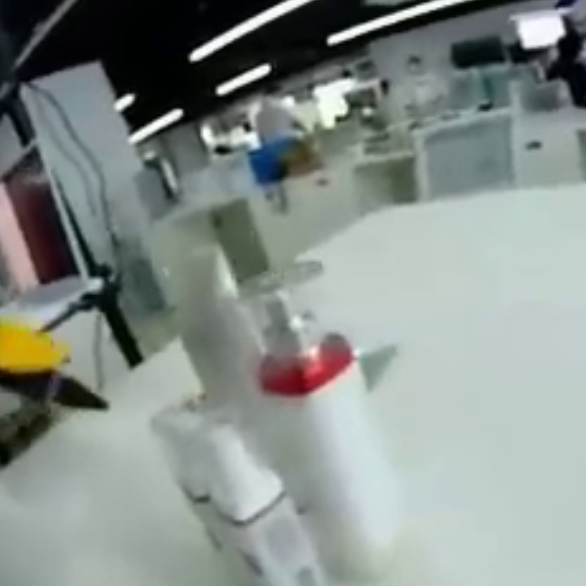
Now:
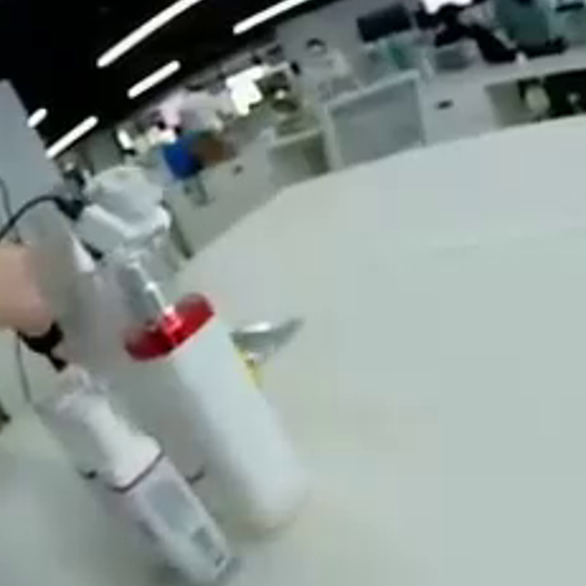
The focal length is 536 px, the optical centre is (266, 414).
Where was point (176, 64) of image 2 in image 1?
[266, 68]
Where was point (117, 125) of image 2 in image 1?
[202, 120]
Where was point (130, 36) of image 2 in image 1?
[224, 35]
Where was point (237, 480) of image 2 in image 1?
[346, 522]
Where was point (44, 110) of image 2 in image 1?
[132, 96]
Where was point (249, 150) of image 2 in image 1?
[335, 165]
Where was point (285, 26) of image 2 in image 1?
[378, 43]
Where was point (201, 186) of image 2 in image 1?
[284, 194]
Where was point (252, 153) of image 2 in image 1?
[338, 168]
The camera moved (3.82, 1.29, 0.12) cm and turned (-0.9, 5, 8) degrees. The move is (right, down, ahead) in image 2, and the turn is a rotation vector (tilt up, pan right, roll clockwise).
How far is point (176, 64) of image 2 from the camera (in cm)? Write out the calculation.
Same point in image 1: (266, 68)
Lens distortion: too large to triangulate
Estimated depth ≈ 443.1 cm
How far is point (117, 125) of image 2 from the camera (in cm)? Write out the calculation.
Same point in image 1: (202, 120)
Lens distortion: too large to triangulate
Estimated depth ≈ 466.9 cm
